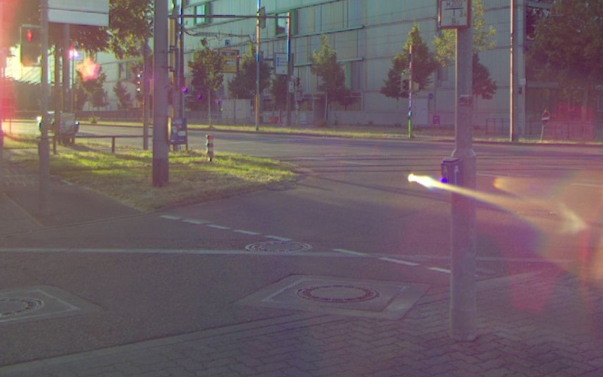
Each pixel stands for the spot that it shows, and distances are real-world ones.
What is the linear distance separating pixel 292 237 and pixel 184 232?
140cm

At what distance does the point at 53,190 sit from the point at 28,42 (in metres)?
3.27

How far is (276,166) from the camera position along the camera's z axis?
680 inches

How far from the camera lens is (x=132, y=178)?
1488cm

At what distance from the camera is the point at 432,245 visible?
8.30m

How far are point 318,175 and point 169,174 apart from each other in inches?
127

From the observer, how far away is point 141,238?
29.5 ft

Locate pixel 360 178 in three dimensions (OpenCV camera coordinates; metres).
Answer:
(1.18, -0.21, 15.26)

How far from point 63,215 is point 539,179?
9395 millimetres

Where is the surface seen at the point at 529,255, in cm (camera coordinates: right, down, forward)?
(228, 63, 776)

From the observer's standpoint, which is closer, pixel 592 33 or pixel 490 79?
pixel 592 33

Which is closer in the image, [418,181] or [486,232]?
[486,232]

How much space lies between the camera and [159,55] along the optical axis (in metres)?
14.4

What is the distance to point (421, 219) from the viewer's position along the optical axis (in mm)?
10347

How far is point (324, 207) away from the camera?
38.2 feet

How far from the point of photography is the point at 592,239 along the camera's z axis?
8870 mm

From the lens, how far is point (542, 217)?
1055cm

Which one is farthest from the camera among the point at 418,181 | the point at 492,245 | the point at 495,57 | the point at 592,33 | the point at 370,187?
the point at 495,57

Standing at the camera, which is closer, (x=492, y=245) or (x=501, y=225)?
(x=492, y=245)

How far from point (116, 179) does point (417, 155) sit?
932 centimetres

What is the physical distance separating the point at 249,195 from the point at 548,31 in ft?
161

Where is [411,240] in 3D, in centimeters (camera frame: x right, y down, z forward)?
(124, 55, 867)

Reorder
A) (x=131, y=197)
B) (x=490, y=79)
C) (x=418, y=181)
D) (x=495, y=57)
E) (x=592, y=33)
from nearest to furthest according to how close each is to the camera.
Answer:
1. (x=131, y=197)
2. (x=418, y=181)
3. (x=592, y=33)
4. (x=490, y=79)
5. (x=495, y=57)
